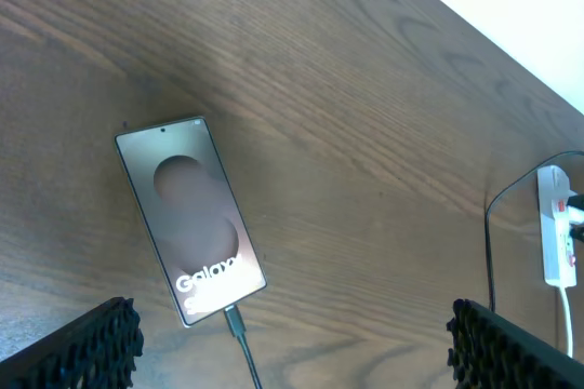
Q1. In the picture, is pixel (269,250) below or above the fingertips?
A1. Above.

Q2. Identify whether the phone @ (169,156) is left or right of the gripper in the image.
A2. Left.

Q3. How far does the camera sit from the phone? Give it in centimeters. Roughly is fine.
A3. Around 29 centimetres.

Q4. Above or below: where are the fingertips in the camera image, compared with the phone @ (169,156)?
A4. Below.

